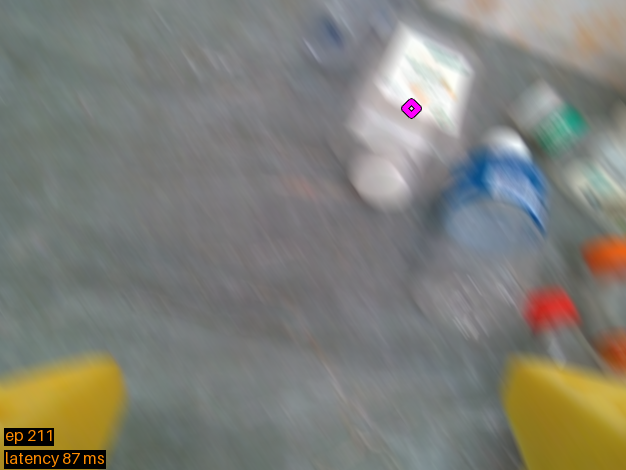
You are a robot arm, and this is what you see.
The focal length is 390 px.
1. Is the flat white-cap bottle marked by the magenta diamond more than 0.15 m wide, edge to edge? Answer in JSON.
{"estimate": false}
